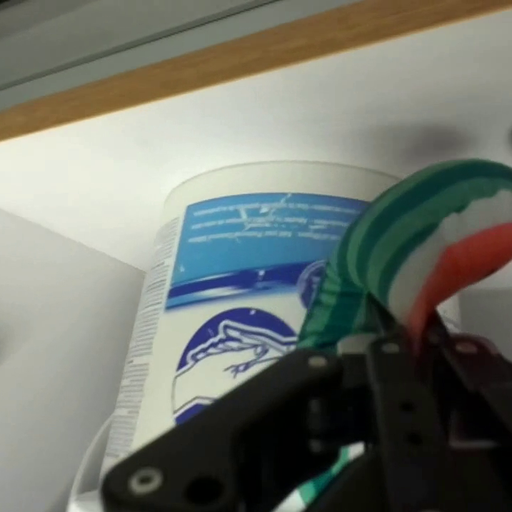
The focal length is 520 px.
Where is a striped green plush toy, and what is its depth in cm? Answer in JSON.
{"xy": [450, 223], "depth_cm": 14.2}
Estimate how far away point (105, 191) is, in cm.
27.7
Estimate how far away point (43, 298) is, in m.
0.331
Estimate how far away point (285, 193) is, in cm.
22.6
